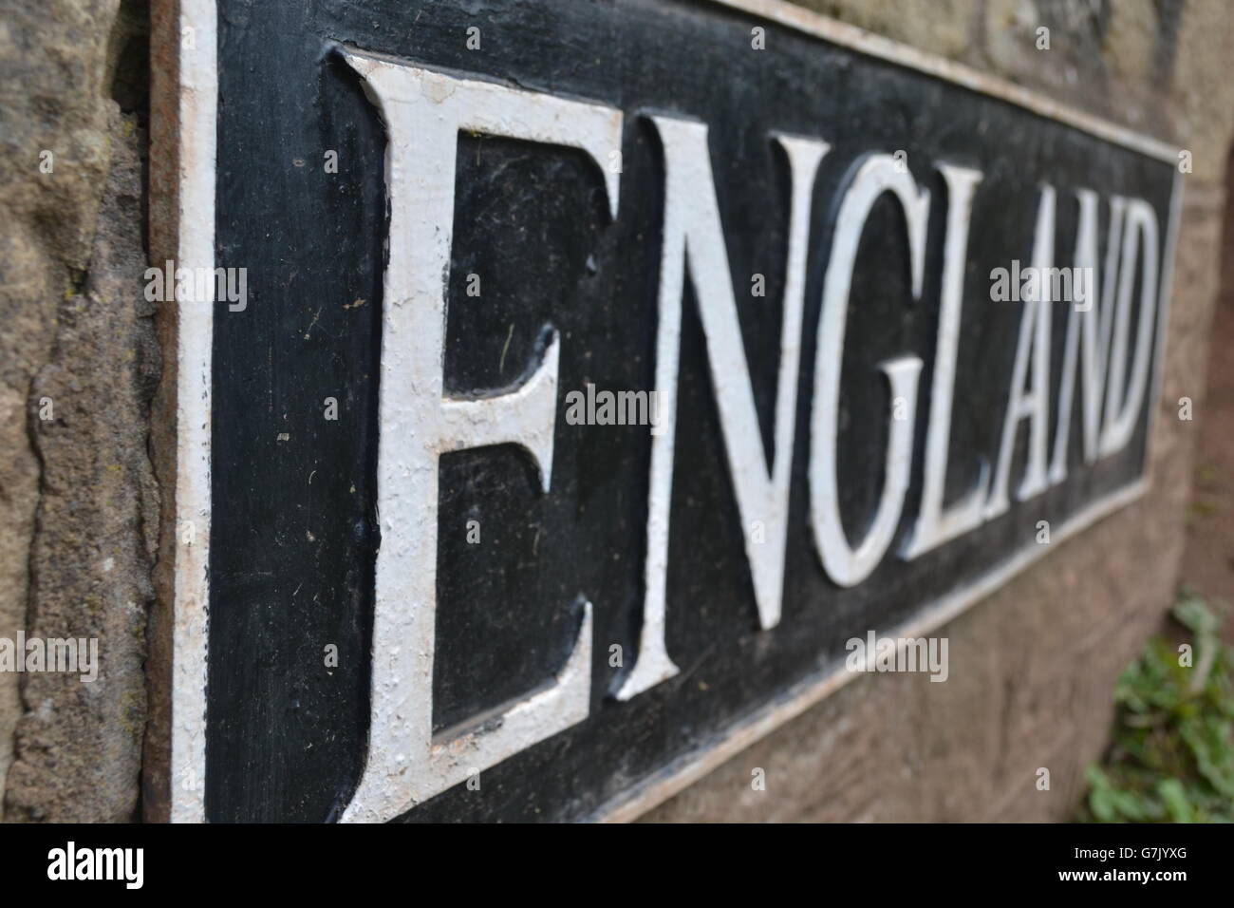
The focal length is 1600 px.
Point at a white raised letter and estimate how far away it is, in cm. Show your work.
Location: (447, 430)
Endpoints: (428, 794), (459, 85)
Size in the image = sqrt((459 - 428)**2 + (794 - 85)**2) = 710 px
Physical size ~ 9.5 cm
Depth = focal length * physical size / size in the image = 1600 * 9.5 / 710 = 21.4 cm
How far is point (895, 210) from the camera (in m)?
0.297
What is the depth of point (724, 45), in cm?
25.1
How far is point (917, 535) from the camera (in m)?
0.321
